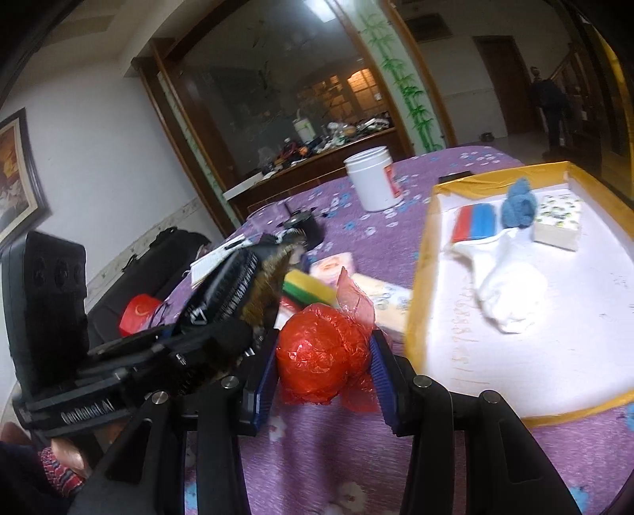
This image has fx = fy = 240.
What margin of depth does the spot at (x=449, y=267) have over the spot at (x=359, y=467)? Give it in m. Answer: Something like 0.111m.
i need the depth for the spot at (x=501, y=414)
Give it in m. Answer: Estimated at 0.051m.
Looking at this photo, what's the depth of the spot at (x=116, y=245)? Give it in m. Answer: I'd say 1.183m.
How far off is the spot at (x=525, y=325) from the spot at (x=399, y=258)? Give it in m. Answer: About 0.170m, straight-line.
